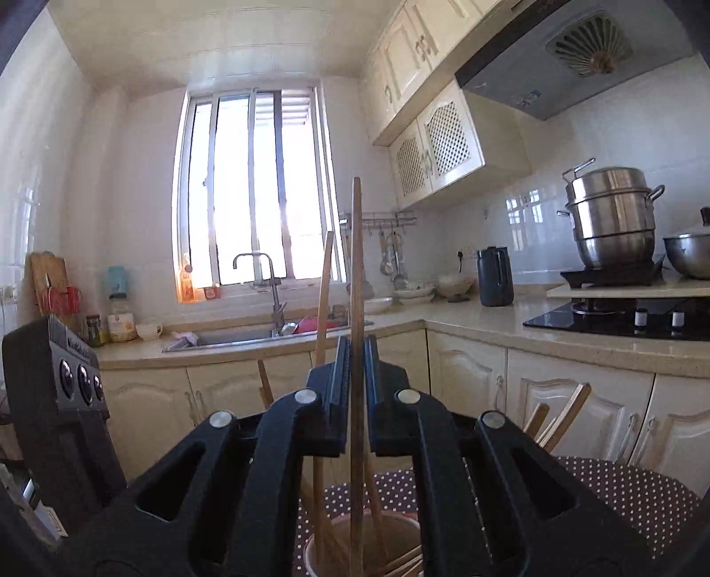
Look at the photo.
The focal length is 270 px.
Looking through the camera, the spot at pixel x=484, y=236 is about 1.4 m away.
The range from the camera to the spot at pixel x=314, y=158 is 1.6 m.
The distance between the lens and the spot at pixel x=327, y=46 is 1.3 m.
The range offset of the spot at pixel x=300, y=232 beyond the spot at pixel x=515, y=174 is 0.5 m.
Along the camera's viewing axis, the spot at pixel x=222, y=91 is 1.4 m out.
